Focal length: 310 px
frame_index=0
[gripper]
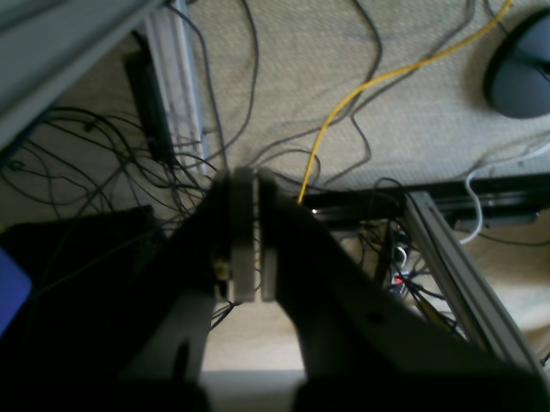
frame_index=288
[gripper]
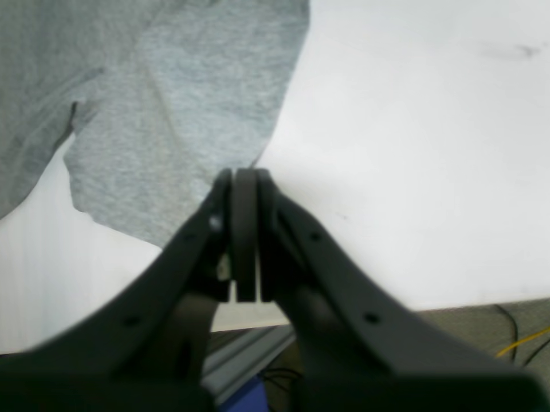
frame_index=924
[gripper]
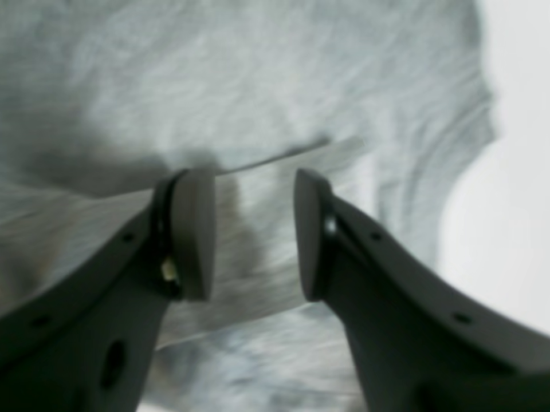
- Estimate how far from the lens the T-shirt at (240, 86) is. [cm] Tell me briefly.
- 20.0 centimetres.
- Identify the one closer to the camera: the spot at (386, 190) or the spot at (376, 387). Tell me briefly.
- The spot at (376, 387) is closer to the camera.
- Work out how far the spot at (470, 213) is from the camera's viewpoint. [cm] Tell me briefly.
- The spot at (470, 213) sits about 20.9 centimetres away.
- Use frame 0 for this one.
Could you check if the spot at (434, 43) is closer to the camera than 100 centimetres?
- Yes
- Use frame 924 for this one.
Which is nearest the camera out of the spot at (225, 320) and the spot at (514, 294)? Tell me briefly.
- The spot at (225, 320), it seems.
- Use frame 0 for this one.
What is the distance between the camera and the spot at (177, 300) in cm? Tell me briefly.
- Depth: 6.3 centimetres.
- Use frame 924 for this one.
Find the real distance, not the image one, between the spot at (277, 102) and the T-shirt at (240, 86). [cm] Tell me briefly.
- About 2.5 centimetres, straight-line.
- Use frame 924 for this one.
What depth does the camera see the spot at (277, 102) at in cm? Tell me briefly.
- Maybe 20.1 centimetres.
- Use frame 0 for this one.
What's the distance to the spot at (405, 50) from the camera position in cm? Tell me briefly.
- Somewhere near 55.6 centimetres.
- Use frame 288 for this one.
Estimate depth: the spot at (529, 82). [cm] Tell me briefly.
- I'd estimate 11.1 centimetres.
